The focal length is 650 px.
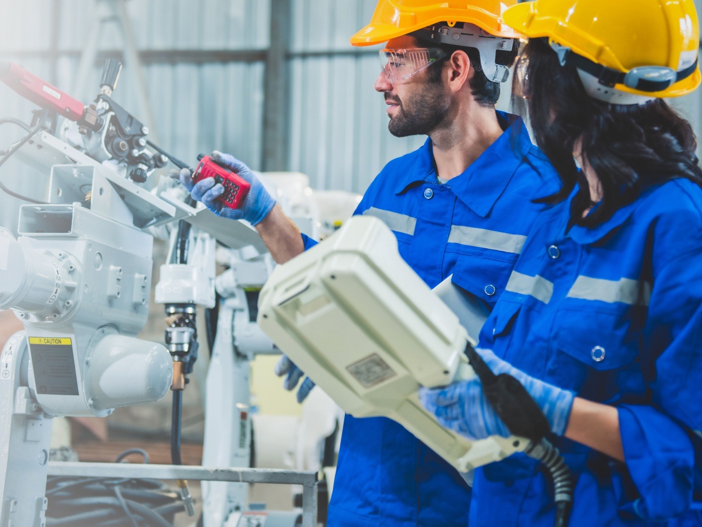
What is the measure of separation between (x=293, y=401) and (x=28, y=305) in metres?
3.25

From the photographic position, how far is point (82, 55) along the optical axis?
5.48 m

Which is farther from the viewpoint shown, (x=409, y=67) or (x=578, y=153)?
(x=409, y=67)

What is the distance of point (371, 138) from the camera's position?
6657 mm

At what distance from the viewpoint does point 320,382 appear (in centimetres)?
98

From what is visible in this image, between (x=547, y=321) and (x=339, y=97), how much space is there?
19.9ft

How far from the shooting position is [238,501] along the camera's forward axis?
255 cm

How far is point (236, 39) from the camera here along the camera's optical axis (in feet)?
22.9

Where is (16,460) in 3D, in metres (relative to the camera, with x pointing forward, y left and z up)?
(1.50, 0.76, -0.45)

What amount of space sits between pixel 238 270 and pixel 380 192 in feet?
3.32

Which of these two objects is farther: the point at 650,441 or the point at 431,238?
the point at 431,238

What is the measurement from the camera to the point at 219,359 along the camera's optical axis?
2.72m

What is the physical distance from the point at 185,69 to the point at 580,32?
21.8ft

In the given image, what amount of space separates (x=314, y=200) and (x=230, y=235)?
250 cm

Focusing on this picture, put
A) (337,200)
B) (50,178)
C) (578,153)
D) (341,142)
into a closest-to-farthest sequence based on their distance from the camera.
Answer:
(578,153) → (50,178) → (337,200) → (341,142)

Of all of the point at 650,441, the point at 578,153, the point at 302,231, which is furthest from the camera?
the point at 302,231

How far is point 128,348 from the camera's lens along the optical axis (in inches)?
60.2

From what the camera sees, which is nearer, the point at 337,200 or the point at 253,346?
the point at 253,346

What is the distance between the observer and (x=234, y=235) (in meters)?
2.07

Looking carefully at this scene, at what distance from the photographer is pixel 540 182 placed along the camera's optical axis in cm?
156

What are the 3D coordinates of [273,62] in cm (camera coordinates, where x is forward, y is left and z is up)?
(678, 81, 209)

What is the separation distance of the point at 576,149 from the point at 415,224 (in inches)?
24.0

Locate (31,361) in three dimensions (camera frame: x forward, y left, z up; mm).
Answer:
(1502, 728, -224)
